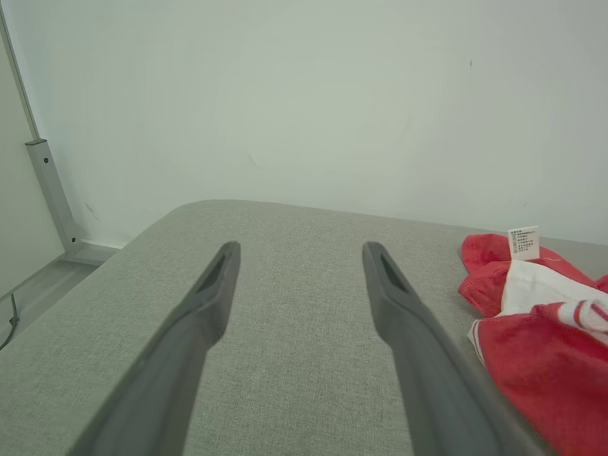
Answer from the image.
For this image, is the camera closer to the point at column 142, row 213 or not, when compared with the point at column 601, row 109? nope
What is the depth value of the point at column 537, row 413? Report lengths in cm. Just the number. 20
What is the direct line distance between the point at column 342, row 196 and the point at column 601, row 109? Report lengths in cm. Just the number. 46
